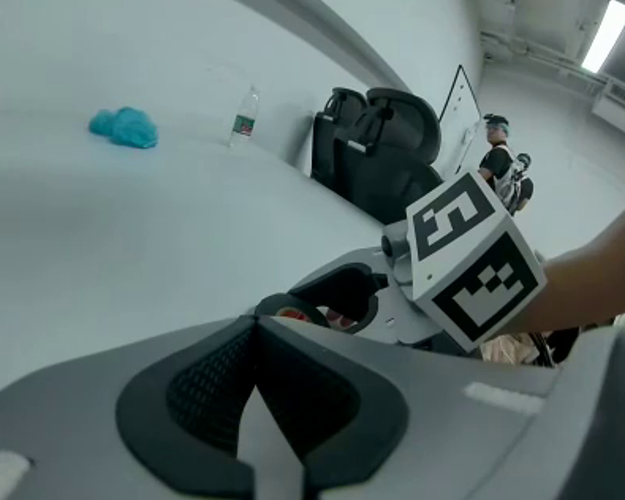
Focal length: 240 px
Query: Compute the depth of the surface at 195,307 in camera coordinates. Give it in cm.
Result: About 20.0cm.
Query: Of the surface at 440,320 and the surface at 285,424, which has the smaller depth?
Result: I'd say the surface at 285,424.
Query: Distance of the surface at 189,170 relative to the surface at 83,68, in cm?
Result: About 61.5cm apart.
